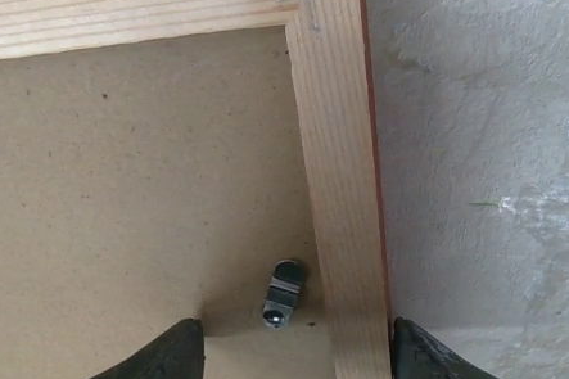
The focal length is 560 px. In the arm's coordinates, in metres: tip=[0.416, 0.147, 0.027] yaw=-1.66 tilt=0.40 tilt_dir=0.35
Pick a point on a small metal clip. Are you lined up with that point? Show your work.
Small metal clip: at (288, 276)
Going straight down, the gripper lands at: (301, 322)
Gap right in the image ≈ -0.002 m
Gap up in the image ≈ 0.016 m
Image right, in the arm's axes = (cos(yaw), sin(yaw)) = (cos(-1.66), sin(-1.66)) = (-0.089, -0.996)
Image up, in the arm's axes = (-sin(yaw), cos(yaw)) = (0.996, -0.089)
Move = gap right * image right + gap up * image up = -0.002 * (-0.089, -0.996) + 0.016 * (0.996, -0.089) = (0.016, 0.001) m
Goal = tip + move = (0.416, 0.147) + (0.016, 0.001) = (0.432, 0.148) m
Length of the move = sqrt(0.016^2 + 0.001^2) = 0.016 m
Lined up (within 0.02 m)? 0.016 < 0.02, so yes
